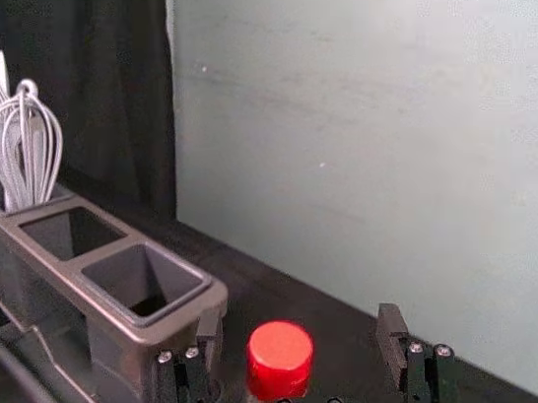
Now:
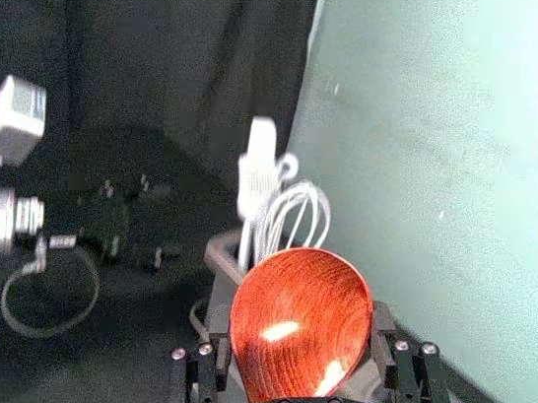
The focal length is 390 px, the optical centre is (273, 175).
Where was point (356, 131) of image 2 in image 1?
[231, 106]
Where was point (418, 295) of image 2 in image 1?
[325, 249]
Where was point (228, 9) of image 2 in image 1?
[73, 12]
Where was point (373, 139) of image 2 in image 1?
[247, 109]
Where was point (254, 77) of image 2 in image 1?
[123, 76]
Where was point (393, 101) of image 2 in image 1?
[254, 68]
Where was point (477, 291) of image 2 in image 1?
[371, 227]
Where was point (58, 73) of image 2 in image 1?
out of view
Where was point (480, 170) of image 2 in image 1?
[340, 110]
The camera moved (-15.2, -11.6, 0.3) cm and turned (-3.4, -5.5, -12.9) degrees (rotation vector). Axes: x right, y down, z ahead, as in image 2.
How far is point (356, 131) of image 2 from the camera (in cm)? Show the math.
In image 1: (231, 106)
Lens distortion: small
Corrected for the turn = (231, 106) rotated by (3.4, 5.5, 12.9) degrees = (287, 79)
Shift in x = 287 − 356 = -69 px
Pixels from centre = 287 − 273 = 14 px
Depth = (focal length × move right − pixels from centre × move ahead) ÷ shift = (390 × (-15.2) − 14 × 0.3) ÷ (-69) = (-5928 − 4.2) ÷ (-69) = -5932.2 ÷ (-69) = 86.0 cm
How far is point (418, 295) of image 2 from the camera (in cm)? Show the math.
In image 1: (325, 249)
Lens distortion: small
Corrected for the turn = (325, 249) rotated by (3.4, 5.5, 12.9) degrees = (347, 240)
Shift in x = 347 − 418 = -71 px
Pixels from centre = 347 − 273 = 74 px
Depth = (focal length × move right − pixels from centre × move ahead) ÷ shift = (390 × (-15.2) − 74 × 0.3) ÷ (-71) = (-5928 − 22.2) ÷ (-71) = -5950.2 ÷ (-71) = 83.8 cm
